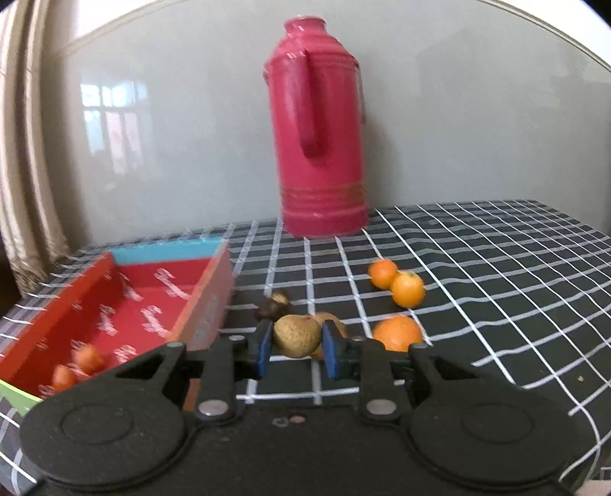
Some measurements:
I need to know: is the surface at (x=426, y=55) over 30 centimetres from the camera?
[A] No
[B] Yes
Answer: B
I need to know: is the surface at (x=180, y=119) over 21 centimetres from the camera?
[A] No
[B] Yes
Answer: B
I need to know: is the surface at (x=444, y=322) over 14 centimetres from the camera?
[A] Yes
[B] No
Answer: A
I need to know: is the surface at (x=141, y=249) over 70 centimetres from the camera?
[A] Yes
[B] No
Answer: B
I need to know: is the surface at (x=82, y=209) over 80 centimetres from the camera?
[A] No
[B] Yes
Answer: A
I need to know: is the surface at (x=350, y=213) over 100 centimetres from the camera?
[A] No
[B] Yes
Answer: A
